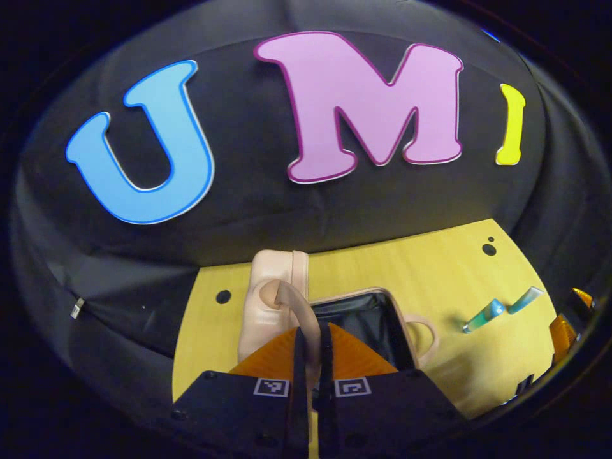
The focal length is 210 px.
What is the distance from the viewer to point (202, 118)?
0.235 m

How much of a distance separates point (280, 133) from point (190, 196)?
209mm

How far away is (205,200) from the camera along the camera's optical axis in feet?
1.207

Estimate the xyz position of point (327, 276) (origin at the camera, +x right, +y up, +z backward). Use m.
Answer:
(0.064, -0.159, -0.585)

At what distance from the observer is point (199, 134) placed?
250 millimetres

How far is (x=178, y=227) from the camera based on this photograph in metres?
0.424

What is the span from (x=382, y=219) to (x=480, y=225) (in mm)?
490

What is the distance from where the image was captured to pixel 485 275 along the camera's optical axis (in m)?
0.441

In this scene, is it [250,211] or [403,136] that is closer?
[403,136]

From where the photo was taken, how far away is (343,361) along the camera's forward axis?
0.084 metres

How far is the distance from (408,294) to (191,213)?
59.0 centimetres

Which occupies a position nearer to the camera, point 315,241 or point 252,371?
point 252,371

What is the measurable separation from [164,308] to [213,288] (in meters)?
0.268

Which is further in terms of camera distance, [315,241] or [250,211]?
[315,241]

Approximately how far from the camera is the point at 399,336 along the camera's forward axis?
12.23 inches

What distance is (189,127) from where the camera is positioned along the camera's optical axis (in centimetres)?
23.9

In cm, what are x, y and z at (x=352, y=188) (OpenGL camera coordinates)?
(9.1, 9.3, -39.0)

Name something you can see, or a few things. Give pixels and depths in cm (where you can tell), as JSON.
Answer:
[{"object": "worktop", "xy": [416, 267], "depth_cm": 53.7}, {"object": "soft handle", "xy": [295, 305]}]
